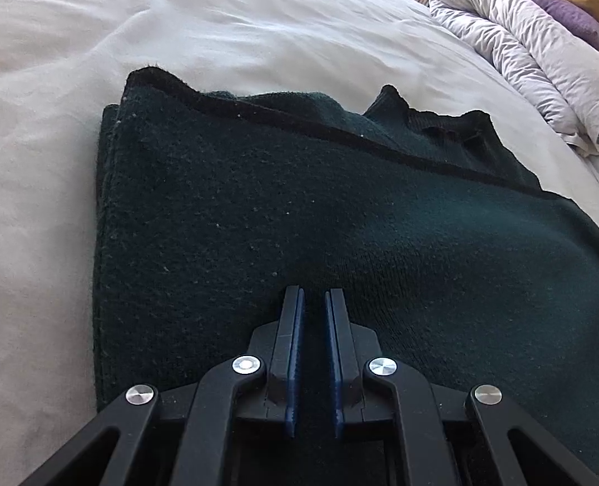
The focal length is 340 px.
> Where along the depth axis is point (x=41, y=36), counting from the camera?
0.149m
> what is distance between point (x=549, y=63) and the bunched duvet at pixel (x=544, y=59)
0.023m
> Any idea how far point (x=414, y=320) is from the folded dark green garment at pixel (x=322, y=209)?
0.062m
> Any idea how far point (x=41, y=36) is from point (x=265, y=67)?
0.168m
> Quick check: how far is point (x=455, y=259) from point (x=526, y=50)?
1.218m
> Where along the depth axis is point (x=414, y=320), counting from the camera?
0.137m
> Farther one, the folded dark green garment at pixel (x=322, y=209) or the bunched duvet at pixel (x=544, y=59)?
the bunched duvet
